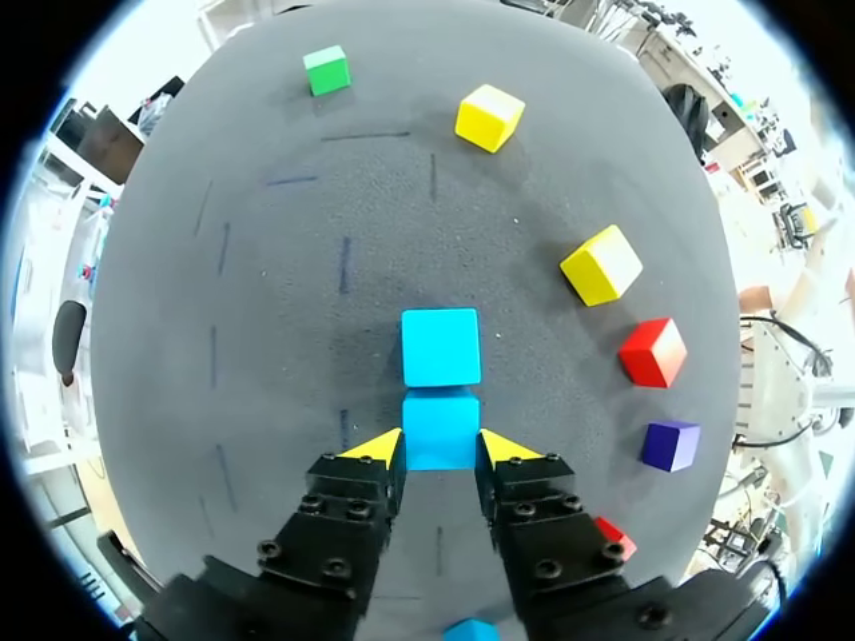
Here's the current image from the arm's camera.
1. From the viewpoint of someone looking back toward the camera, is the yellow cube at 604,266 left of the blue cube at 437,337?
yes
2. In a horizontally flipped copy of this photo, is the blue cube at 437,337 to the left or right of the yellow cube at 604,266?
right
